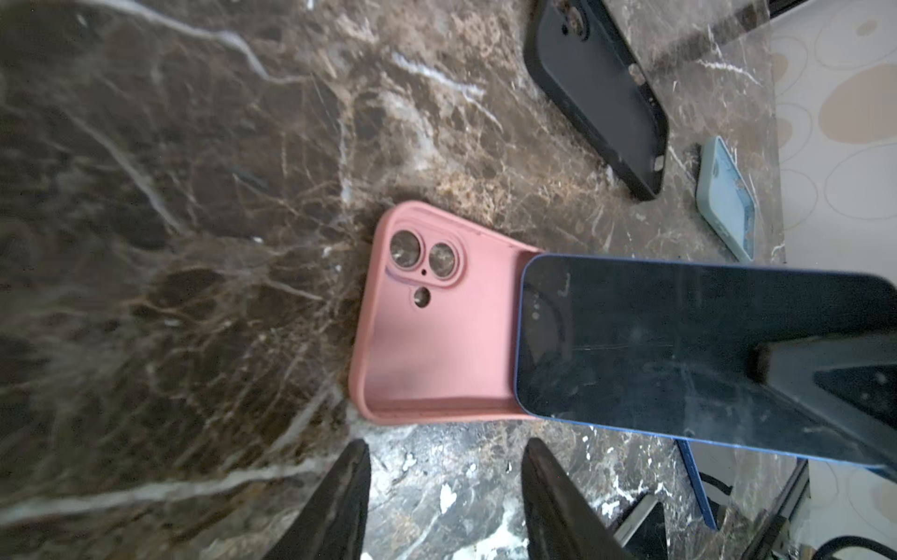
Which side of the frame, right or left, is free of the blue-grey case at (728, 199)?
(A) right
(B) left
-> (B) left
Hooking the phone at (680, 349) and towing it rightward across the picture would take it which way, away from the centre or toward the centre?
(A) toward the centre
(B) away from the centre
-> (B) away from the centre
